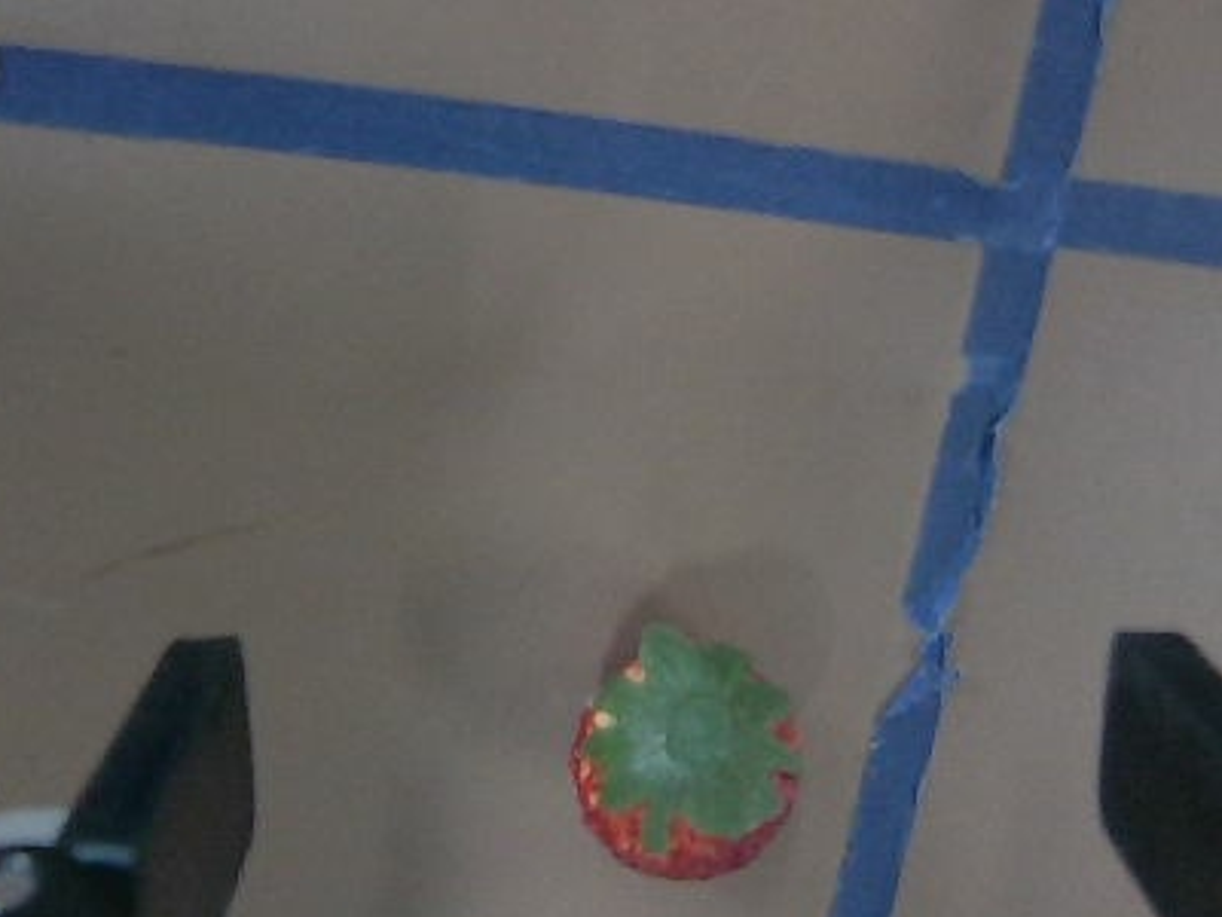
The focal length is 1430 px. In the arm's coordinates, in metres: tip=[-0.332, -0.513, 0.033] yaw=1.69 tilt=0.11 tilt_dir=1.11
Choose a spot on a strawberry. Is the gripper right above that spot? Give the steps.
Strawberry: pixel (682, 753)
Spot straight below the gripper: (627, 528)
Offset right in the image ≈ 0.005 m
Offset up in the image ≈ -0.021 m
Image right, in the arm's axes = (cos(yaw), sin(yaw)) = (cos(1.69), sin(1.69)) = (-0.119, 0.993)
Image up, in the arm's axes = (-sin(yaw), cos(yaw)) = (-0.993, -0.119)
Move = offset right · image right + offset up · image up = 0.005 · (-0.119, 0.993) + (-0.021) · (-0.993, -0.119) = (0.020, 0.007) m
Goal = tip + move = (-0.332, -0.513) + (0.020, 0.007) = (-0.312, -0.506) m
Distance to move = √(0.020² + 0.007²) = 0.021 m
Lined up (within 0.02 m)? 0.021 ≥ 0.02, so no
